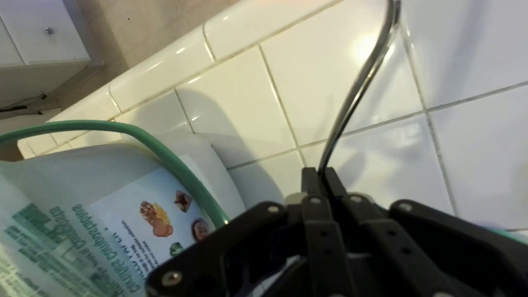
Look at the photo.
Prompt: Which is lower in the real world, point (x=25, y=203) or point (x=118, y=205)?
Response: Point (x=118, y=205)

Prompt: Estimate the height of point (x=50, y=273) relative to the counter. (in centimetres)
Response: 20.3 cm

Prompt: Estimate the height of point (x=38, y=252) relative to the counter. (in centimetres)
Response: 20.2 cm

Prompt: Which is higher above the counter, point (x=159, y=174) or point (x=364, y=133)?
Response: Point (x=159, y=174)

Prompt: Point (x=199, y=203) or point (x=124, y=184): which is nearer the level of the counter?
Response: Point (x=199, y=203)

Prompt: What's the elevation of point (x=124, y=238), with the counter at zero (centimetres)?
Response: 15.8 cm

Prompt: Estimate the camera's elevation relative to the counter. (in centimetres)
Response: 26.7 cm

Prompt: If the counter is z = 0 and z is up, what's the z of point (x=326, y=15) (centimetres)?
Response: 0.0 cm

